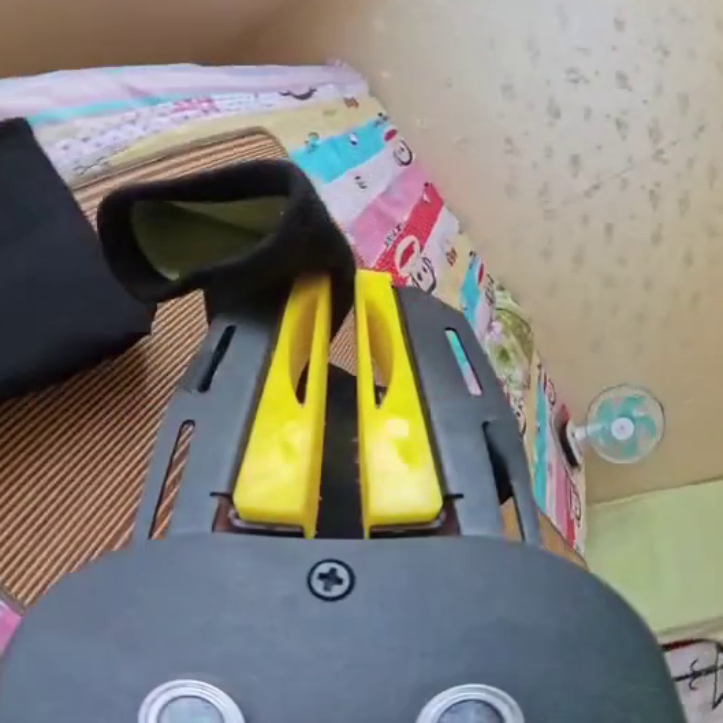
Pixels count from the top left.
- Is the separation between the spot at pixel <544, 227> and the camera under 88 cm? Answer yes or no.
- no
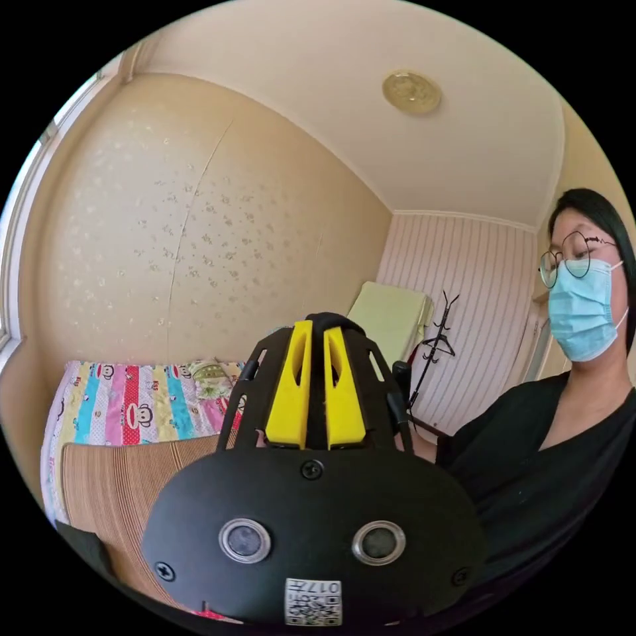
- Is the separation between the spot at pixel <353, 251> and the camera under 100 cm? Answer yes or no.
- no
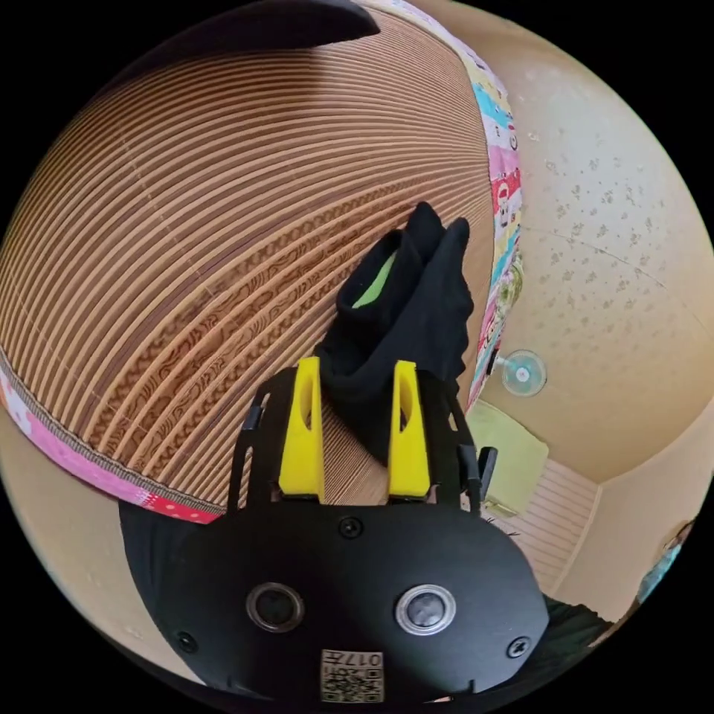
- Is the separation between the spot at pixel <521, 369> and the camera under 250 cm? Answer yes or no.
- yes
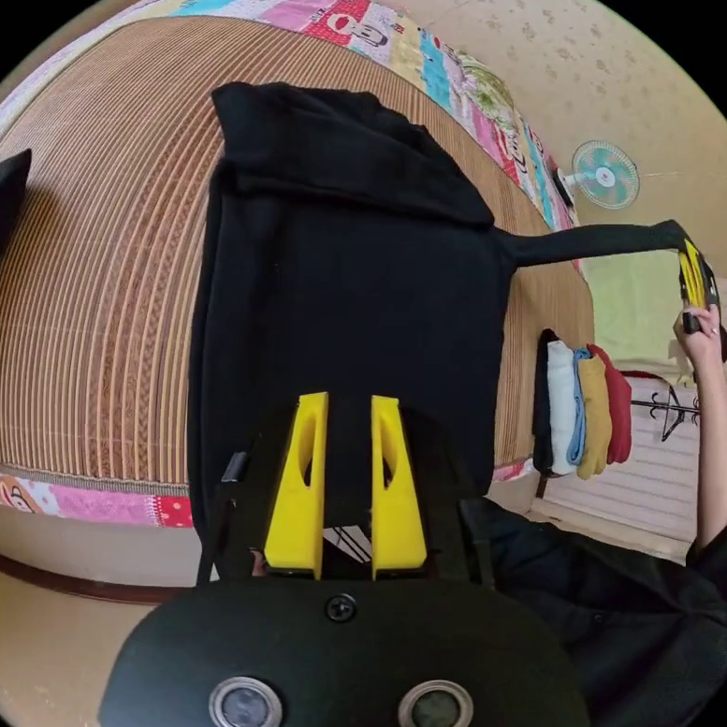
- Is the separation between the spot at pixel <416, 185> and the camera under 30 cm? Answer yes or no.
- no
